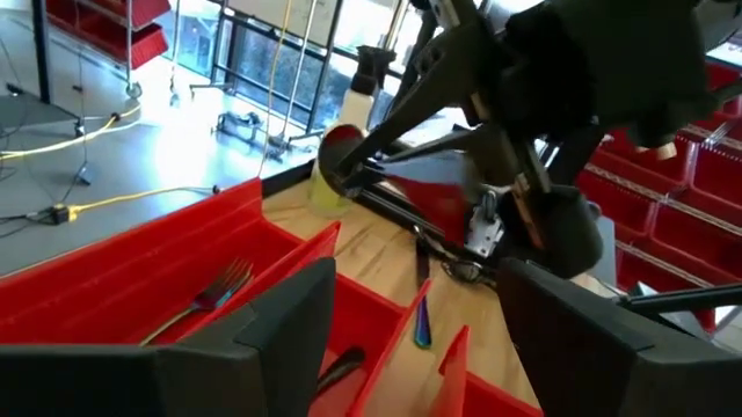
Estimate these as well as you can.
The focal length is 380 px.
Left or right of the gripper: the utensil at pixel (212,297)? left
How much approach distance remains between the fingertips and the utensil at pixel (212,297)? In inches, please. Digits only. 8.6
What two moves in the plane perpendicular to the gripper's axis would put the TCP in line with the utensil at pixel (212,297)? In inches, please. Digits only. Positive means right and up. -6.7, -5.8
